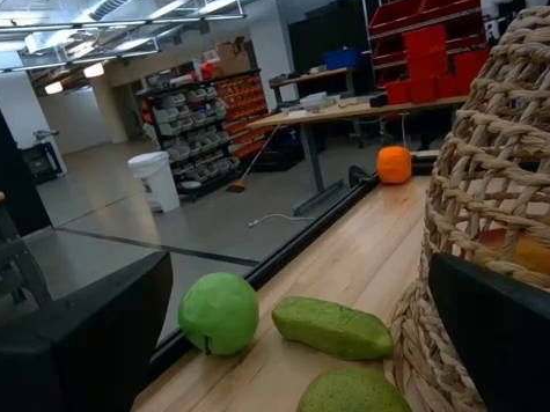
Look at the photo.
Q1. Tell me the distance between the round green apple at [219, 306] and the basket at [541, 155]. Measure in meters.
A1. I get 0.283 m.

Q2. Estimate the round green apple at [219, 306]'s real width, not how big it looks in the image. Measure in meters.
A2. 0.078 m or so.

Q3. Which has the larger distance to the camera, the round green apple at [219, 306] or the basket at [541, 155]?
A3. The round green apple is farther.

